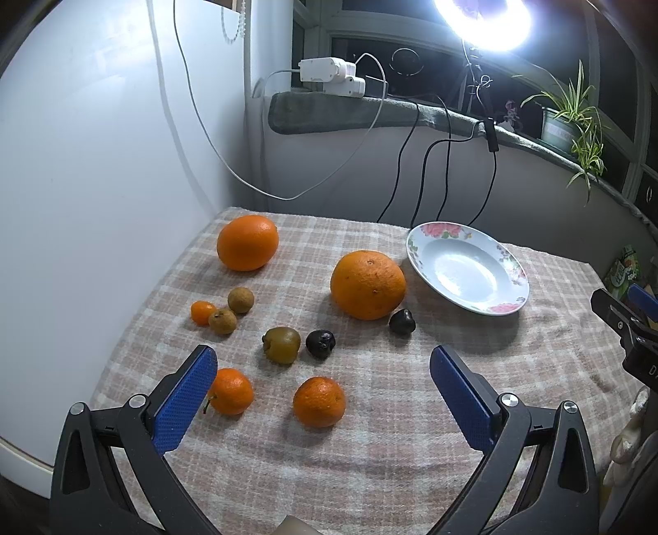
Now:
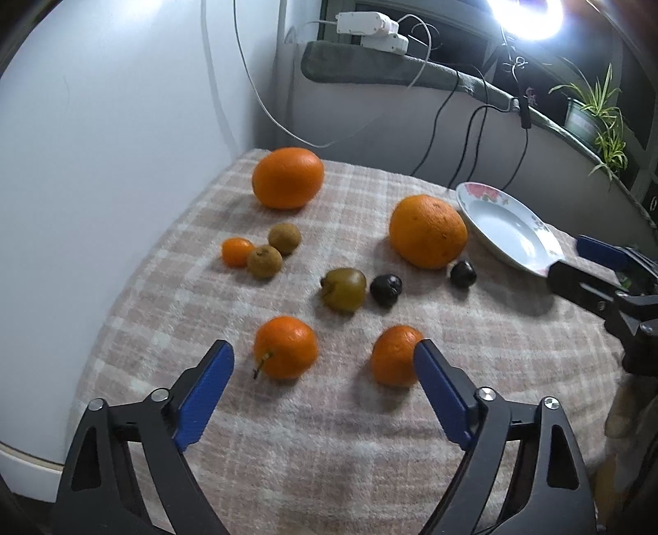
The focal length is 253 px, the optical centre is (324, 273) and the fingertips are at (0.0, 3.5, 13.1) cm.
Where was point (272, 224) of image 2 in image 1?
[234, 286]
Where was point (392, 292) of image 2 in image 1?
[322, 346]
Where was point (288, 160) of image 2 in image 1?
[243, 228]
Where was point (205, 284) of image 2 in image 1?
[178, 339]
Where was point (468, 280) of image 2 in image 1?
[407, 328]
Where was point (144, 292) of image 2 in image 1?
[134, 344]
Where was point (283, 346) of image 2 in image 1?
[221, 392]
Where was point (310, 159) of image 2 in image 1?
[263, 225]
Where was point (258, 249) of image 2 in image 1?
[216, 312]
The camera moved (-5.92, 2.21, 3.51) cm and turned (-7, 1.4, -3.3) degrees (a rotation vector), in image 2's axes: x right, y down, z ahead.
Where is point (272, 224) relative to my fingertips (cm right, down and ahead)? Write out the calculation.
Match in image 1: (234, 286)
Lens distortion: too large to triangulate
Estimated depth ≈ 24.3 cm
Right of the camera = (x - centre x) × depth / focal length = (272 - 324) × 24.3 / 253 = -5.0 cm
Down from the camera = (y - centre y) × depth / focal length = (224 - 273) × 24.3 / 253 = -4.7 cm
From the fingertips = (right, down, depth) - fingertips = (-5.0, -4.7, 24.3) - (0.0, 3.5, 13.1) = (-5.0, -8.2, 11.2) cm
Would the fingertips close on that exact spot? no
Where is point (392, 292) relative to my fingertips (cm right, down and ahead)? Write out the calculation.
Match in image 1: (322, 346)
Lens distortion: small
Without the rotation = (322, 346) rotated by (7, -1.4, 3.3) degrees = (313, 313)
Shift in x = 313 - 392 = -79 px
Pixels from centre = 313 - 324 = -11 px
Depth = (focal length × move right - pixels from centre × move ahead) / shift = (253 × (-5.92) - (-11) × 3.51) / (-79) = (-1497.76 - (-38.61)) / (-79) = -1459.15 / (-79) = 18.5 cm
Right of the camera = (x - centre x) × depth / focal length = (392 - 324) × 18.5 / 253 = 5.0 cm
Down from the camera = (y - centre y) × depth / focal length = (292 - 273) × 18.5 / 253 = 1.4 cm
From the fingertips = (right, down, depth) - fingertips = (5.0, 1.4, 18.5) - (0.0, 3.5, 13.1) = (5.0, -2.1, 5.4) cm
Would the fingertips close on that exact spot? no
